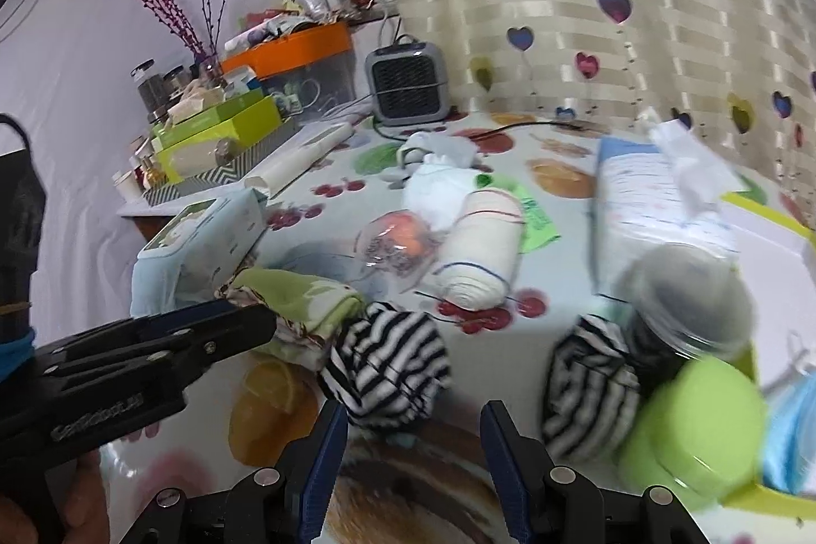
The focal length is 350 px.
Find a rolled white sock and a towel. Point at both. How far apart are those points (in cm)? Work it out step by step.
Rolled white sock: at (486, 261), depth ≈ 18.4 cm
Towel: at (301, 306), depth ≈ 19.4 cm
Offset in the image plane ≈ 10.7 cm
Depth offset = 19.4 − 18.4 = 1.0 cm
Total distance = √(offset in the image plane² + depth offset²) = √(10.7² + 1.0²) = 10.7 cm
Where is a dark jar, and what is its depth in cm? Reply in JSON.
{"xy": [688, 306], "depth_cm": 11.5}
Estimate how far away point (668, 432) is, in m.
0.09
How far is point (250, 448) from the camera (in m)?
0.18
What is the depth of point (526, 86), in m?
0.48
